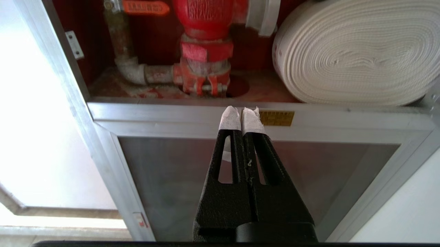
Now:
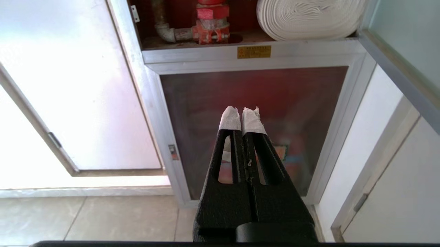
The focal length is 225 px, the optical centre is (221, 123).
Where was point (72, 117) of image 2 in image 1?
[10, 151]
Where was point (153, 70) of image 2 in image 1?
[108, 130]
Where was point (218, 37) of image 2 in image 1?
[212, 88]
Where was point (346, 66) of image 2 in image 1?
[397, 145]
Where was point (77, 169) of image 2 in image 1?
[23, 205]
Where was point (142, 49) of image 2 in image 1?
[88, 99]
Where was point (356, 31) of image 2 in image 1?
[423, 99]
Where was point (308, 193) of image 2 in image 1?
out of view
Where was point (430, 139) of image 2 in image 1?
out of view
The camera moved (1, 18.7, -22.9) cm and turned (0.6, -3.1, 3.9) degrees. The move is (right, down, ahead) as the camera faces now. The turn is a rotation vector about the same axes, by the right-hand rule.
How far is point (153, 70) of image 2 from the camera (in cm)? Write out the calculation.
In image 1: (108, 130)
Lens distortion: small
Without the rotation = (108, 130) rotated by (-0.6, 3.1, -3.9) degrees = (124, 139)
Disparity in y = 139 − 70 = 69 px
Pixels from centre = 139 − 123 = 16 px
Depth = (focal length × move down − pixels from centre × move ahead) ÷ disparity = (225 × 18.7 − 16 × (-22.9)) ÷ 69 = (4207.5 − (-366.4)) ÷ 69 = 4573.9 ÷ 69 = 66.3 cm
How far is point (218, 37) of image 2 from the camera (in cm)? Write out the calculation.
In image 1: (212, 88)
Lens distortion: small
Without the rotation = (212, 88) rotated by (-0.6, 3.1, -3.9) degrees = (222, 91)
Disparity in y = 91 − 37 = 54 px
Pixels from centre = 91 − 123 = -32 px
Depth = (focal length × move down − pixels from centre × move ahead) ÷ disparity = (225 × 18.7 − (-32) × (-22.9)) ÷ 54 = (4207.5 − 732.8) ÷ 54 = 3474.7 ÷ 54 = 64.3 cm
